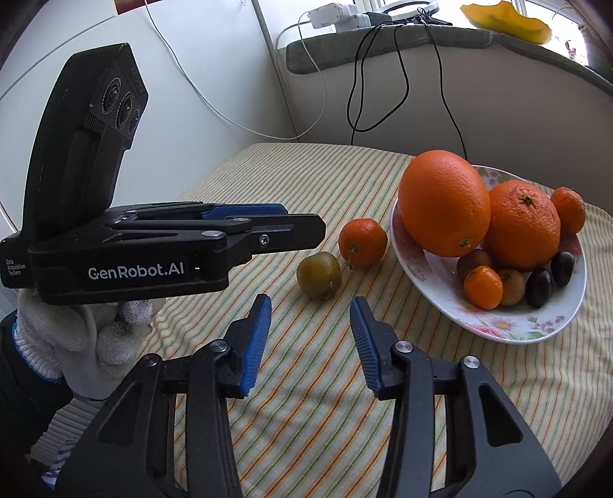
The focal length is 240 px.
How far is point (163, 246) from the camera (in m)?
0.06
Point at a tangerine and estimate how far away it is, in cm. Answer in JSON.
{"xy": [443, 199], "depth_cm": 11.4}
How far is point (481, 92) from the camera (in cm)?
24.6
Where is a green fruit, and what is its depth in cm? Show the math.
Pixel: (318, 274)
Endpoints: (312, 255), (327, 299)
Size in the image = sqrt((327 - 312)^2 + (299 - 255)^2) = 46 px
Actual size: about 3.3 cm
Depth = focal length * actual size / size in the image = 240 * 3.3 / 46 = 17.2 cm
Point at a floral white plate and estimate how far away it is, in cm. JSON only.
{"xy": [420, 268], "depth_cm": 13.7}
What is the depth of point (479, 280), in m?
0.11
